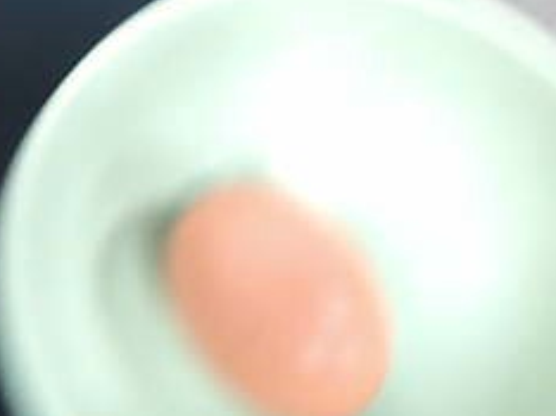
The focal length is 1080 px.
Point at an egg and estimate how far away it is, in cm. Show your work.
Pixel: (274, 291)
Endpoints: (187, 209), (375, 398)
Span in pixels = √((375 - 187)² + (398 - 209)²) = 267 px
Real span ≈ 6.5 cm
Depth = focal length × real span / span in pixels = 1080 × 6.5 / 267 = 26.3 cm
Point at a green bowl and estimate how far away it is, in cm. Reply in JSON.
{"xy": [421, 112], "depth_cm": 25.6}
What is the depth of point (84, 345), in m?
0.223
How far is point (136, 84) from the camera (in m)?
0.230
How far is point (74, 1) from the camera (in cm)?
27.7
